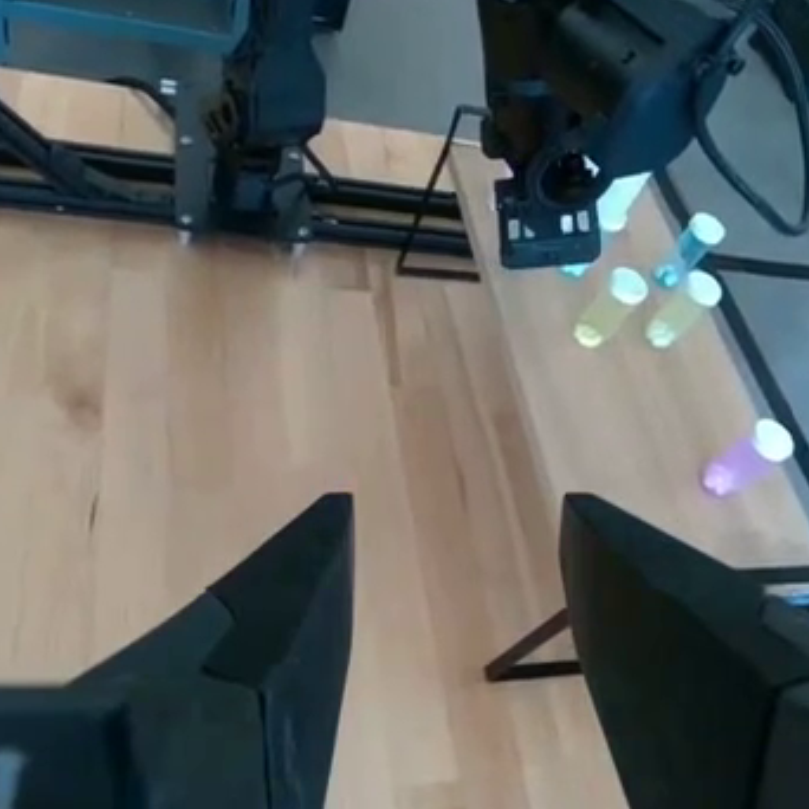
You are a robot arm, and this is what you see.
> Taking x to grow rightward, would the offset dx = x_object - x_centre for the pink bottle near (x=767, y=448) be negative or positive?
positive
> When the small bottle near (x=625, y=289) is pulled away from the pink bottle near (x=767, y=448), which side of the small bottle near (x=625, y=289) goes last, right or left?
right
> If y increases upward from the bottom of the image, is the y of the small bottle near (x=625, y=289) minus the y of the pink bottle near (x=767, y=448) negative or positive?
positive
